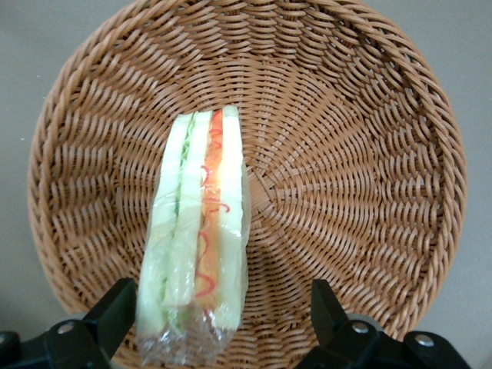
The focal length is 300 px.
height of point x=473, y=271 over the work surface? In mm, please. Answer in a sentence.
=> Relative to the work surface, the height of point x=473, y=271 is 0 mm.
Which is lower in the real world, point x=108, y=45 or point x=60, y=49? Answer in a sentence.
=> The one that's lower is point x=60, y=49.
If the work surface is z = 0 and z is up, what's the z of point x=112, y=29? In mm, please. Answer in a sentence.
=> Point x=112, y=29 is 54 mm above the work surface.
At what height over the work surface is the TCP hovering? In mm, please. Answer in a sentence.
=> The fingertips are 91 mm off the work surface.
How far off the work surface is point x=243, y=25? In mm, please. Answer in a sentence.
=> Relative to the work surface, the height of point x=243, y=25 is 31 mm.
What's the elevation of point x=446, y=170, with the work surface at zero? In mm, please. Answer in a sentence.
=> Point x=446, y=170 is 56 mm above the work surface.
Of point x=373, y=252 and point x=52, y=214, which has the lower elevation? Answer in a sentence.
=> Of point x=373, y=252 and point x=52, y=214, point x=373, y=252 is lower.
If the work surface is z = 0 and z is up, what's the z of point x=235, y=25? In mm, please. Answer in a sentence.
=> Relative to the work surface, the height of point x=235, y=25 is 31 mm.
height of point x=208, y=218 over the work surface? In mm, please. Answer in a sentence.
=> Point x=208, y=218 is 95 mm above the work surface.
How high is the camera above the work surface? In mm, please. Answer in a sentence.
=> The camera is 249 mm above the work surface.
